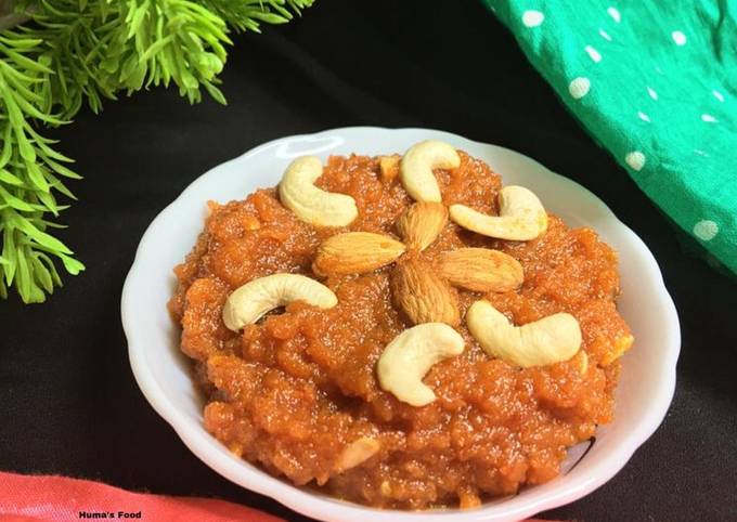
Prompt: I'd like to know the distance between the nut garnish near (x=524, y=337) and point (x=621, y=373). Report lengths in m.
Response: approx 0.04 m

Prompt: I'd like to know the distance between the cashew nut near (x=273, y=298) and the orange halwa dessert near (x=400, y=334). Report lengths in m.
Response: approx 0.03 m

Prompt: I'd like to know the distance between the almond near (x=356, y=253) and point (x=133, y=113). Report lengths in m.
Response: approx 0.14 m

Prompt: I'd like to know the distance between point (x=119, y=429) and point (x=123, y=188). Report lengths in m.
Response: approx 0.10 m

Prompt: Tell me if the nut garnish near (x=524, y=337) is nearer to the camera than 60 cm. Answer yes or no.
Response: yes

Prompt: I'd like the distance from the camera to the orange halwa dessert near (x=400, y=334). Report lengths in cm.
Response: 31 cm or so.

